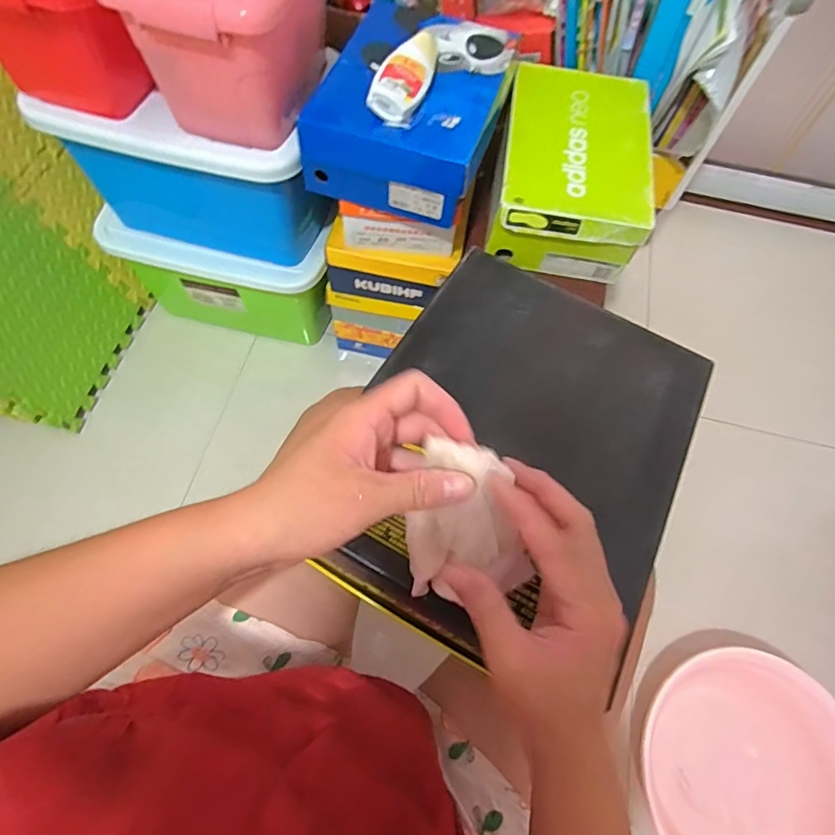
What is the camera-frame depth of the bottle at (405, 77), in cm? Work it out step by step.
Opposite edges: (433, 34), (377, 117)
Real span across the line of sight ≈ 12.0 cm
Span in pixels = √((433 − 377)² + (117 − 34)²) = 100 px
Focal length ≈ 500 px
Distance from the camera = focal length × real span / span in pixels = 500 × 12.0 / 100 = 60.0 cm
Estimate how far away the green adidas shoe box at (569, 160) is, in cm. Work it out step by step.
Opposite edges: (597, 73), (564, 277)
Real span across the line of sight ≈ 29.6 cm
Span in pixels = √((597 − 564)² + (277 − 73)²) = 207 px
Distance from the camera = focal length × real span / span in pixels = 500 × 29.6 / 207 = 71.5 cm
